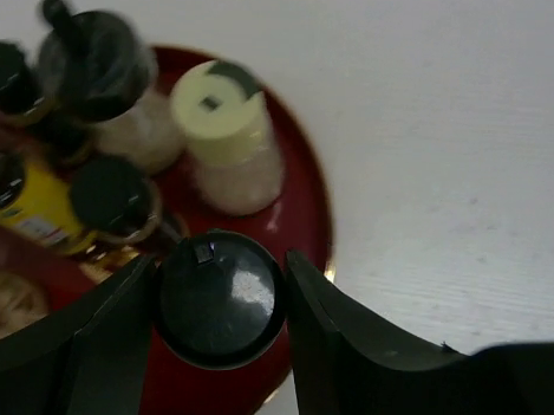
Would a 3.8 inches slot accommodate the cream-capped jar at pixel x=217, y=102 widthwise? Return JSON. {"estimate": true}
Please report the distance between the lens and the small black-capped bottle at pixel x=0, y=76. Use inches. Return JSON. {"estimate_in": 10.7}
